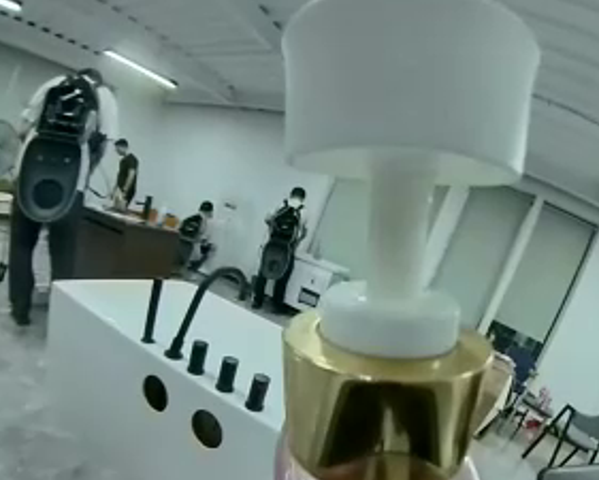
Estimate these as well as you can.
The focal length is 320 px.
Q: Now find how far the pink pump bottle @ <391, 417> is from the point at <203, 306>.
A: 1.48 m
Q: Which one is less deep in the scene, the point at <333, 254> or the pink pump bottle @ <391, 417>?
A: The pink pump bottle @ <391, 417>
Q: Give me the range from the camera to the point at <499, 333>.
A: 3.38 m
Q: Where along the depth axis is the point at <62, 376>, counting from the camera?
A: 1.08 m
